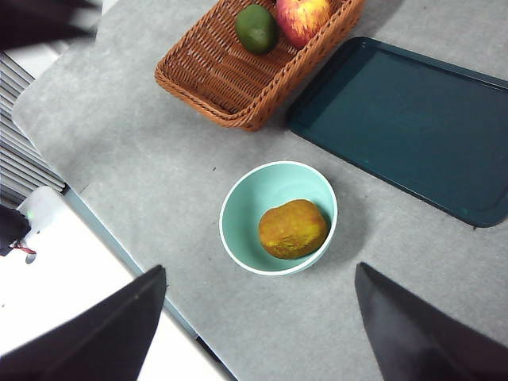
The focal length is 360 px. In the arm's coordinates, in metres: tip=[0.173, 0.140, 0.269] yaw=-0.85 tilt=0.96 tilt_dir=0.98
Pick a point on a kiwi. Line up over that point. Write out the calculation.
Kiwi: at (293, 228)
Where the gripper would land: (355, 357)
Gap right in the picture ≈ -0.038 m
Gap up in the picture ≈ 0.109 m
Picture right, in the arm's axes = (cos(yaw), sin(yaw)) = (cos(-0.85), sin(-0.85)) = (0.660, -0.751)
Picture up, in the arm's axes = (-sin(yaw), cos(yaw)) = (0.751, 0.660)
Move = gap right × picture right + gap up × picture up = -0.038 × (0.660, -0.751) + 0.109 × (0.751, 0.660) = (0.057, 0.100) m
Goal = tip + move = (0.173, 0.140) + (0.057, 0.100) = (0.230, 0.240) m
Distance to move = √(0.057² + 0.100²) = 0.115 m
Already lined up (within 0.02 m)? 0.115 ≥ 0.02, so no
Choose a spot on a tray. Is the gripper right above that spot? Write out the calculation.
Tray: at (405, 119)
Where the gripper would land: (355, 357)
Gap right in the picture ≈ 0.089 m
Gap up in the picture ≈ 0.242 m
Picture right, in the arm's axes = (cos(yaw), sin(yaw)) = (cos(-0.85), sin(-0.85)) = (0.660, -0.751)
Picture up, in the arm's axes = (-sin(yaw), cos(yaw)) = (0.751, 0.660)
Move = gap right × picture right + gap up × picture up = 0.089 × (0.660, -0.751) + 0.242 × (0.751, 0.660) = (0.240, 0.093) m
Goal = tip + move = (0.173, 0.140) + (0.240, 0.093) = (0.413, 0.233) m
Distance to move = √(0.240² + 0.093²) = 0.257 m
Lined up (within 0.02 m)? 0.257 ≥ 0.02, so no
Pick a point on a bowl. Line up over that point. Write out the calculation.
Bowl: at (239, 215)
Where the gripper would land: (355, 357)
Gap right in the picture ≈ -0.100 m
Gap up in the picture ≈ 0.139 m
Picture right, in the arm's axes = (cos(yaw), sin(yaw)) = (cos(-0.85), sin(-0.85)) = (0.660, -0.751)
Picture up, in the arm's axes = (-sin(yaw), cos(yaw)) = (0.751, 0.660)
Move = gap right × picture right + gap up × picture up = -0.100 × (0.660, -0.751) + 0.139 × (0.751, 0.660) = (0.038, 0.167) m
Goal = tip + move = (0.173, 0.140) + (0.038, 0.167) = (0.211, 0.307) m
Distance to move = √(0.038² + 0.167²) = 0.171 m
Already lined up (within 0.02 m)? 0.171 ≥ 0.02, so no
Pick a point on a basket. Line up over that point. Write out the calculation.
Basket: at (231, 79)
Where the gripper would land: (355, 357)
Gap right in the picture ≈ -0.124 m
Gap up in the picture ≈ 0.367 m
Picture right, in the arm's axes = (cos(yaw), sin(yaw)) = (cos(-0.85), sin(-0.85)) = (0.660, -0.751)
Picture up, in the arm's axes = (-sin(yaw), cos(yaw)) = (0.751, 0.660)
Move = gap right × picture right + gap up × picture up = -0.124 × (0.660, -0.751) + 0.367 × (0.751, 0.660) = (0.194, 0.335) m
Goal = tip + move = (0.173, 0.140) + (0.194, 0.335) = (0.367, 0.475) m
Distance to move = √(0.194² + 0.335²) = 0.387 m
Already lined up (within 0.02 m)? 0.387 ≥ 0.02, so no
